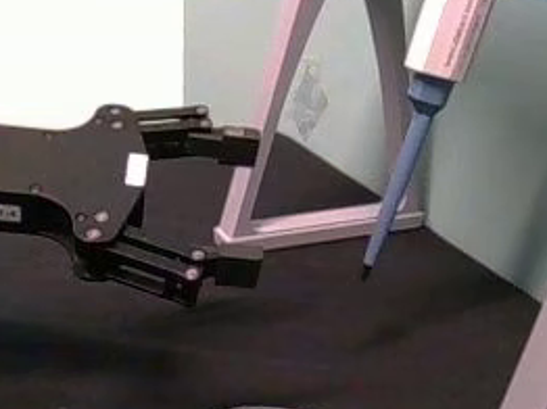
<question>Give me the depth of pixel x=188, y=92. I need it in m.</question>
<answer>1.100 m</answer>
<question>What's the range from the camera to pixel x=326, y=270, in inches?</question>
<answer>22.0 in</answer>
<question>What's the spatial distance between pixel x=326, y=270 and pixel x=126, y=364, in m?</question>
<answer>0.174 m</answer>
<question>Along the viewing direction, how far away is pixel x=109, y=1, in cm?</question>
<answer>104.6 cm</answer>
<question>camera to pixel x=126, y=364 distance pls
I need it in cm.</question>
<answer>43.3 cm</answer>
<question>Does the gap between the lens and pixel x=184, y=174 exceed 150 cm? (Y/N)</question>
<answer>N</answer>
